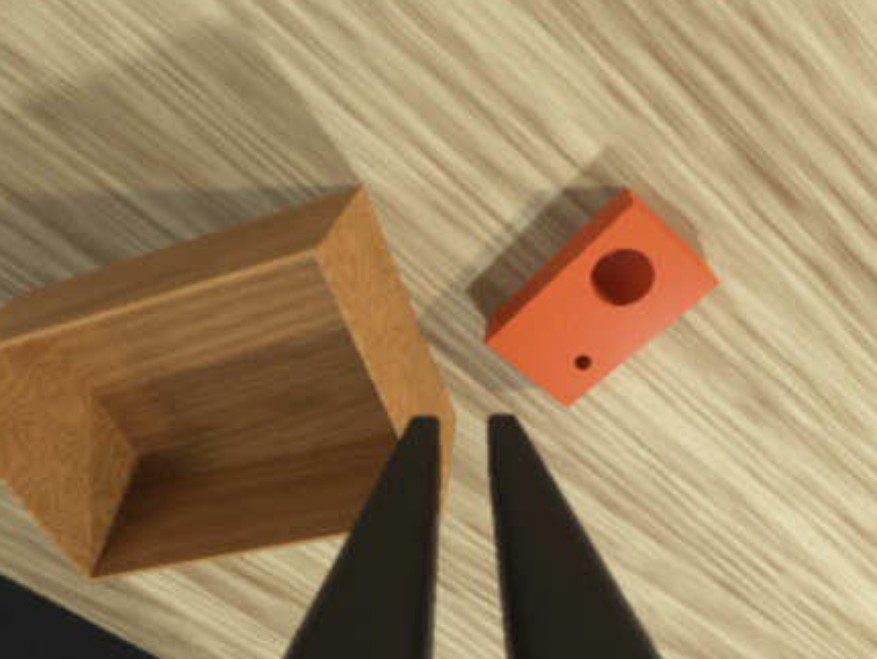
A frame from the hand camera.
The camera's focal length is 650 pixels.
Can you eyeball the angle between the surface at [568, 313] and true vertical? about 90 deg
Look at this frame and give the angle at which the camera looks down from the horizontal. about 60 deg
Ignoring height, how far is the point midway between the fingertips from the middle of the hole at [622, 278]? about 4 cm
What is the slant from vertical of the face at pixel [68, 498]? about 0 deg
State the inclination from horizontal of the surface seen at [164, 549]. about 90 deg
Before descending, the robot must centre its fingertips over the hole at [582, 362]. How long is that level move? about 5 cm
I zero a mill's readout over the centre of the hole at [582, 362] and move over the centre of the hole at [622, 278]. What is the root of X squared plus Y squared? about 3 cm
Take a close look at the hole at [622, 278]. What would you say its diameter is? about 2 cm
